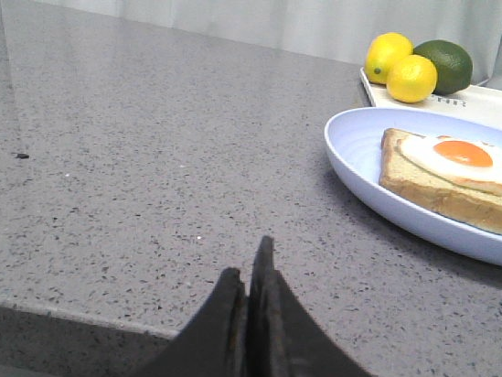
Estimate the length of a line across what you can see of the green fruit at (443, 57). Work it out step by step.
True size ≈ 7.6 cm
Edge pixels: (435, 40), (460, 90)
Size in the image = sqrt((460 - 435)^2 + (90 - 40)^2) = 56 px
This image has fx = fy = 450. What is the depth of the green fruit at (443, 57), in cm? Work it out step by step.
Distance from the camera = focal length * true size / size in the image = 450 * 7.6 / 56 = 61.1 cm
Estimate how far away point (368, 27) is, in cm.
72.2
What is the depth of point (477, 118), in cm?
56.6
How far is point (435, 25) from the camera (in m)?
0.71
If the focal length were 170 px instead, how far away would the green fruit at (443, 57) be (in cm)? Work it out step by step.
Distance from the camera = focal length * true size / size in the image = 170 * 7.6 / 56 = 23.1 cm
